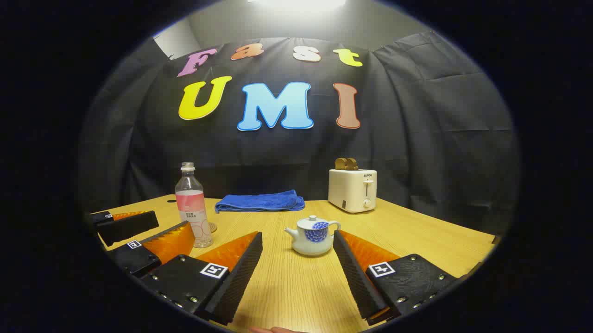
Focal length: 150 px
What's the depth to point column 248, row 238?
approximately 5.0 inches
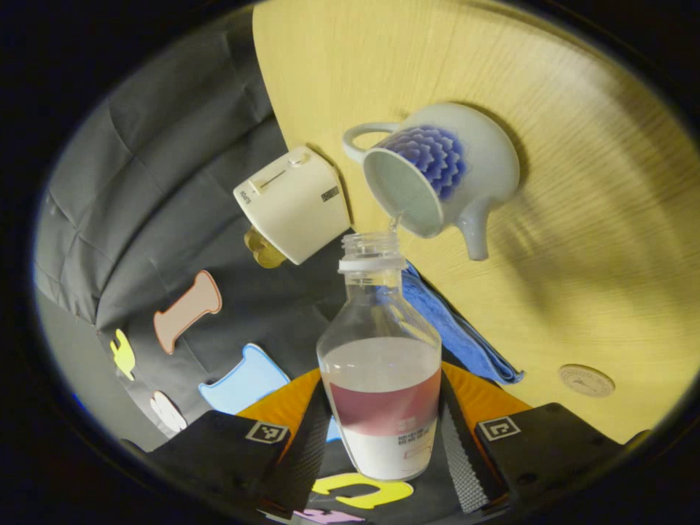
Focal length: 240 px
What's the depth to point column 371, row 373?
approximately 3.2 inches
